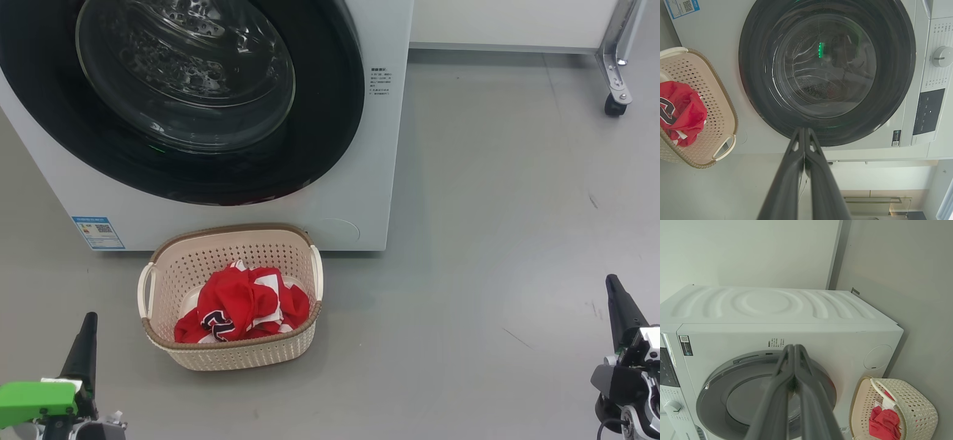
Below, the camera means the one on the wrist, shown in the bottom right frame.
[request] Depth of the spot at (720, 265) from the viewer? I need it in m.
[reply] Estimated at 0.672 m.
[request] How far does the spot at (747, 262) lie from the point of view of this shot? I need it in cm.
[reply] It's roughly 69.1 cm from the lens.
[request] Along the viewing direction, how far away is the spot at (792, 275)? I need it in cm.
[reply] That's 76.1 cm.
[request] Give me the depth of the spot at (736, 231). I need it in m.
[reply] It's about 0.633 m away.
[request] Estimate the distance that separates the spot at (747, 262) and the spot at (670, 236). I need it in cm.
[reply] Around 27.8 cm, point to point.
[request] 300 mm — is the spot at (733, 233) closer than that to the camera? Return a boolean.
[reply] false
